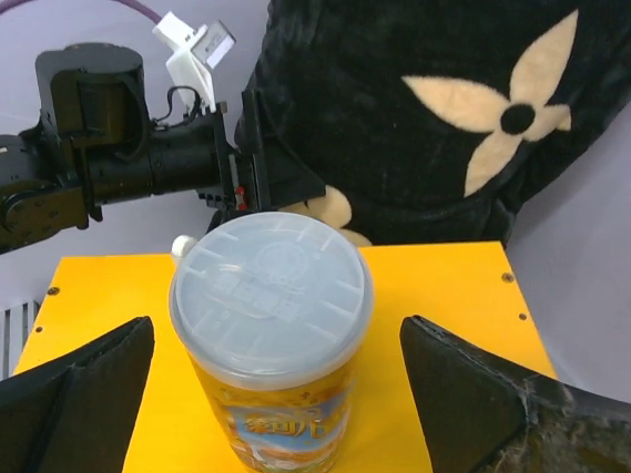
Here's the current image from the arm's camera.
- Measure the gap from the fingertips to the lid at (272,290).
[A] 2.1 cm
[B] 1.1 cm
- [A]
